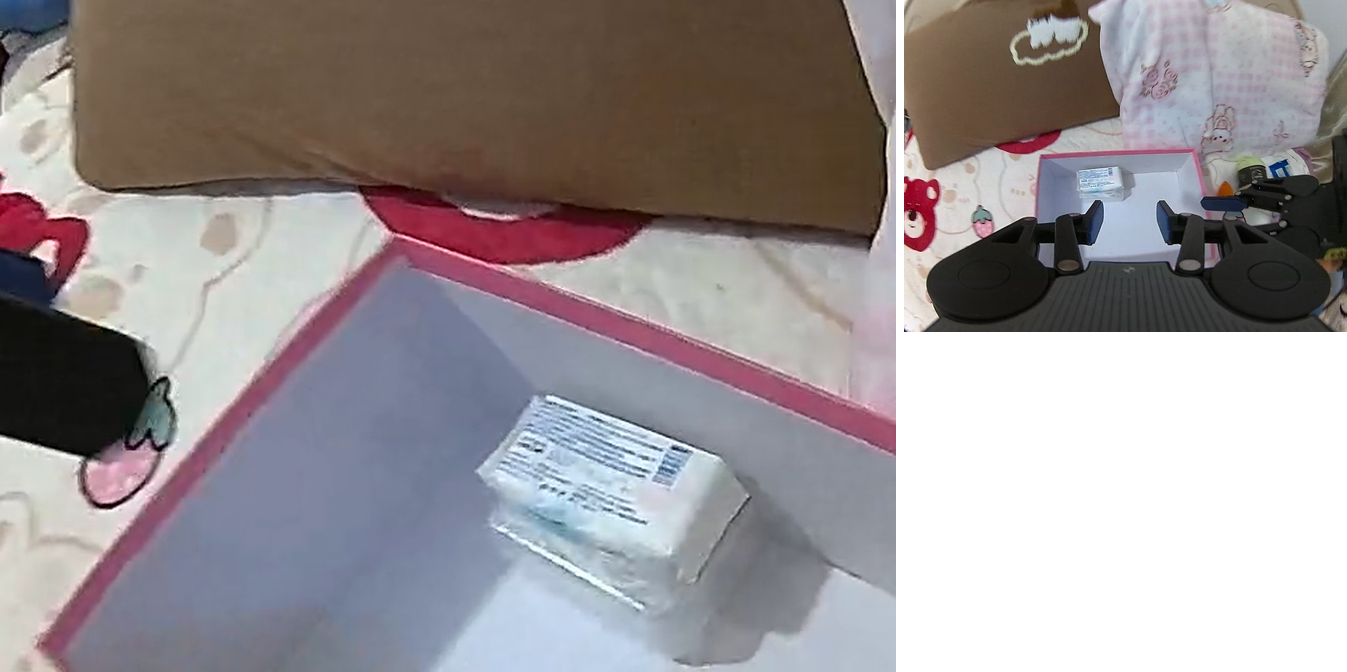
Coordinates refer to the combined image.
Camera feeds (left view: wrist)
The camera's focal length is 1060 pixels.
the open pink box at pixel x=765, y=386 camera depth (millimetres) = 273
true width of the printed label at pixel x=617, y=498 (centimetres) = 3.7
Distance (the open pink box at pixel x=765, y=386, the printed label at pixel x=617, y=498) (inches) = 2.7
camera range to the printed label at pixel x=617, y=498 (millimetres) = 324
